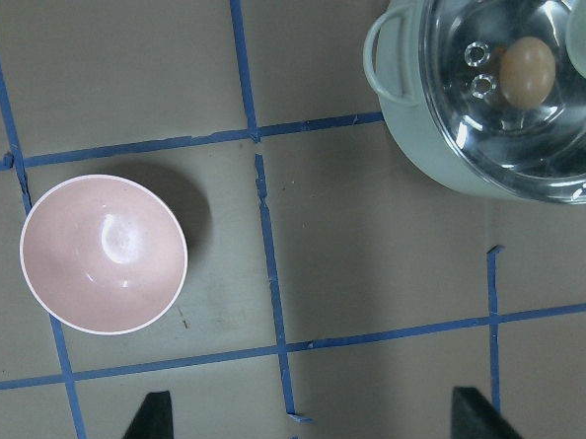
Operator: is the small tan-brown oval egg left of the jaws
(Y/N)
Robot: N
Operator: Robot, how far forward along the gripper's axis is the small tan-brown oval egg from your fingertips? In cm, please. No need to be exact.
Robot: 25 cm
